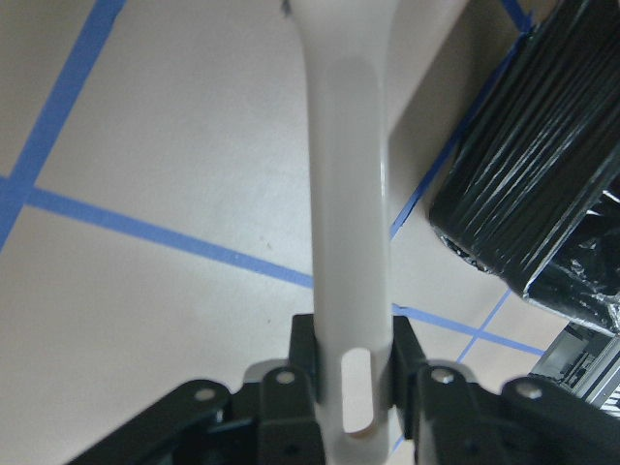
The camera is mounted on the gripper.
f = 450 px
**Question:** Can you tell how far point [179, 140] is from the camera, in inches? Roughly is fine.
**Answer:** 9in

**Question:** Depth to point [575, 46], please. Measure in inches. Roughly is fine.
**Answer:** 12in

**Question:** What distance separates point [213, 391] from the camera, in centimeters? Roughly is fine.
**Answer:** 11cm

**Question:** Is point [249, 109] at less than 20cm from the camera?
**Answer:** no

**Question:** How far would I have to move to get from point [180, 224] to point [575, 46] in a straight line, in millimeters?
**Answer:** 275mm

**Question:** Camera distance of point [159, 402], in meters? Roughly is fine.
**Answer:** 0.10m

